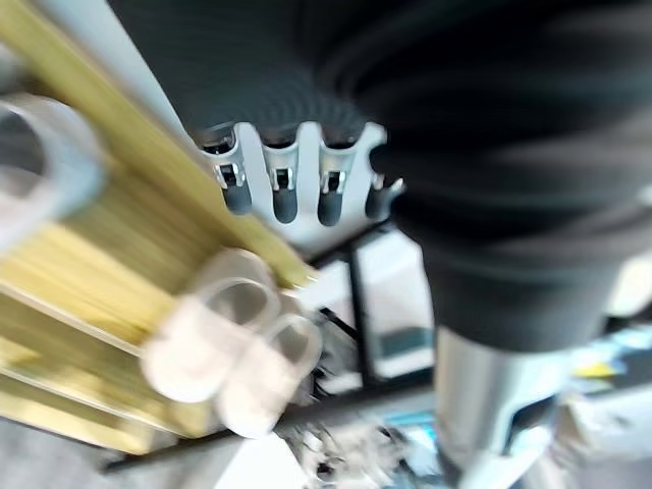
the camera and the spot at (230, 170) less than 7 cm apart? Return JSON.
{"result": false}

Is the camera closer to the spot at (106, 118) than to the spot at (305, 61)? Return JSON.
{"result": false}

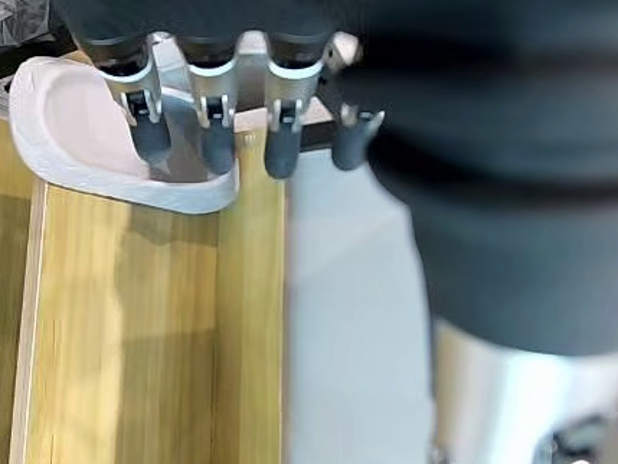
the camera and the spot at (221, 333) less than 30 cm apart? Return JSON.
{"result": false}

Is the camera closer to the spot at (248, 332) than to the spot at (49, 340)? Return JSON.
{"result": false}

